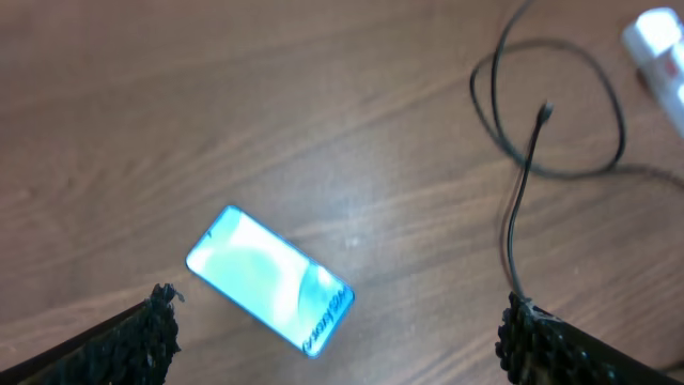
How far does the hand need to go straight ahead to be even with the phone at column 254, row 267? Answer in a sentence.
Along the gripper's pointing direction, the phone at column 254, row 267 lies ahead of the fingertips by 7.9 in.
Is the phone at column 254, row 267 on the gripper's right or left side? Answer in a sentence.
Measured against the claw, the phone at column 254, row 267 lies left.
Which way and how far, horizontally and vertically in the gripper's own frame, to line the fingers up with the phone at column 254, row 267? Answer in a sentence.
The sideways and vertical offset from the gripper's axis to the phone at column 254, row 267 is 3.4 in left and 5.6 in down.
